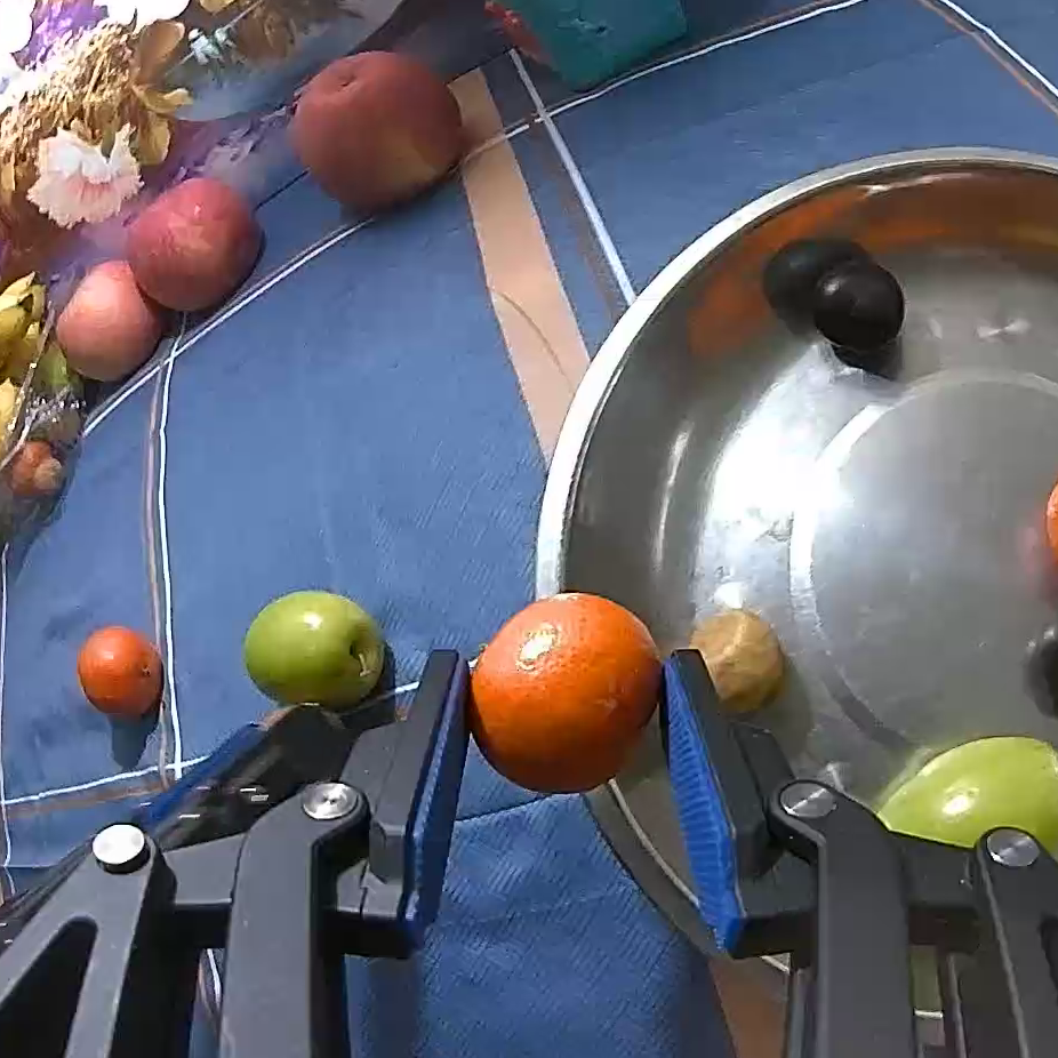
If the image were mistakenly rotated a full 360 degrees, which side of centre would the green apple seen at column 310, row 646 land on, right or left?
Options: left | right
left
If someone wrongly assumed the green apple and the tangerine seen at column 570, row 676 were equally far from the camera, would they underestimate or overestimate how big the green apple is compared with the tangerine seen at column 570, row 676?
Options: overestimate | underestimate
underestimate
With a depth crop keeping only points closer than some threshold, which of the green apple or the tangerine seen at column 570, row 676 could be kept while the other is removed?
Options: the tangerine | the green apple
the tangerine
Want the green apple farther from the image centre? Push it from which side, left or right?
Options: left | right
right
